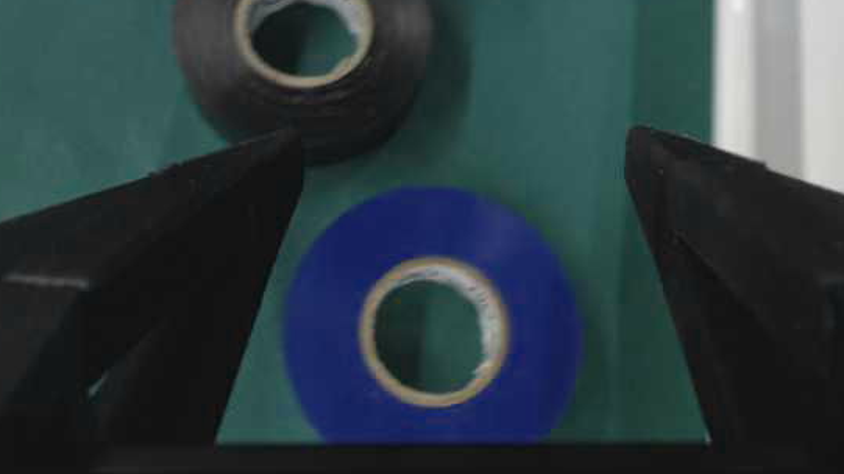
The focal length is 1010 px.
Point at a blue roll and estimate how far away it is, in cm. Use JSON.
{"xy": [442, 236], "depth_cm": 25.9}
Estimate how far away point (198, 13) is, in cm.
27.0
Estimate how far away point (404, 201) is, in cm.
26.0
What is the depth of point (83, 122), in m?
0.274
